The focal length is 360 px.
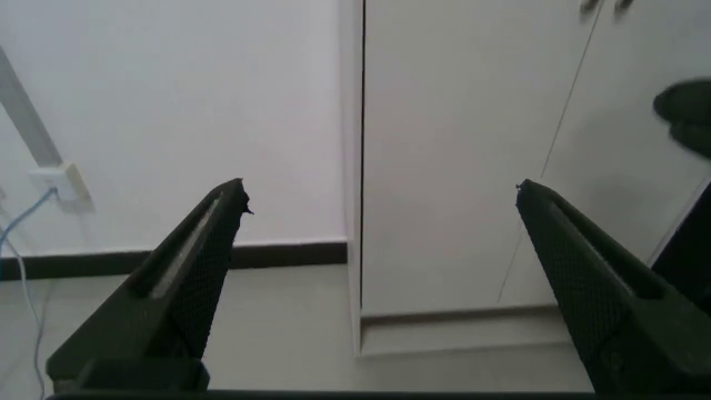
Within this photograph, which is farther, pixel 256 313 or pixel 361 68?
pixel 256 313

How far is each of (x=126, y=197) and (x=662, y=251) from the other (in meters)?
0.74

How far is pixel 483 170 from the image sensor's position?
36.3cm

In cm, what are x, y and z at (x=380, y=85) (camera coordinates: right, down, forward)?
(2.3, -9.9, 29.9)

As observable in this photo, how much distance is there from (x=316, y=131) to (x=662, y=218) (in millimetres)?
445

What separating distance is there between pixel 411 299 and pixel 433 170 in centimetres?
19.2

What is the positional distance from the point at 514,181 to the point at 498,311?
0.29 metres

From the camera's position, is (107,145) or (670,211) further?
(107,145)

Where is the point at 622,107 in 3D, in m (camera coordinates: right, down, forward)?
(0.251, -0.091, 0.334)

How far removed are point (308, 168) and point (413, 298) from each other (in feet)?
0.81

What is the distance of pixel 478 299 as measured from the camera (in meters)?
0.49

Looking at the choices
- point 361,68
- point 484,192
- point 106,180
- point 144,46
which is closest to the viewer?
point 361,68

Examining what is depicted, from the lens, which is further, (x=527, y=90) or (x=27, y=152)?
(x=27, y=152)

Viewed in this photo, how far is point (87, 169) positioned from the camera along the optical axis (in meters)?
0.53

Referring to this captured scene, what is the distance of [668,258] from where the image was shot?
1.449 ft

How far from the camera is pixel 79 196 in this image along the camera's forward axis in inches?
21.12

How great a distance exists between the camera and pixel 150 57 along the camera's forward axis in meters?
0.46

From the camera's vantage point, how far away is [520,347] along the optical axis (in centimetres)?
56.3

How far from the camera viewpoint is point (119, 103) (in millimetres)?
487

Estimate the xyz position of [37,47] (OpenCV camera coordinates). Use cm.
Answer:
(-39.0, -19.5, 44.6)

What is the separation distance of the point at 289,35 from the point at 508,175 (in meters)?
0.32

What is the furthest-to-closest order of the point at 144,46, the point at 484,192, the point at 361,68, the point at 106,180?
the point at 106,180 > the point at 144,46 > the point at 484,192 > the point at 361,68

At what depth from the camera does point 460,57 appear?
0.968 feet
